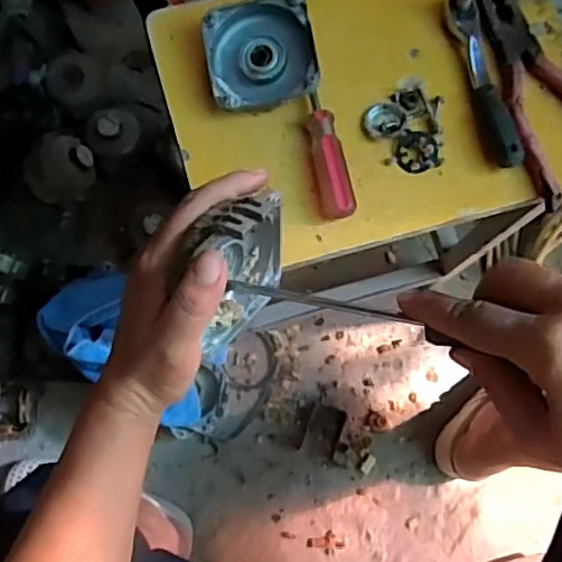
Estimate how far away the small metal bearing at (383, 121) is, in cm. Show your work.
Opposite edges: (361, 120), (405, 120)
Actual size ≈ 3.5 cm
Size in the image = 405 - 361 = 44 px
Focal length ≈ 650 px
Distance from the camera = focal length * actual size / size in the image = 650 * 3.5 / 44 = 51.7 cm
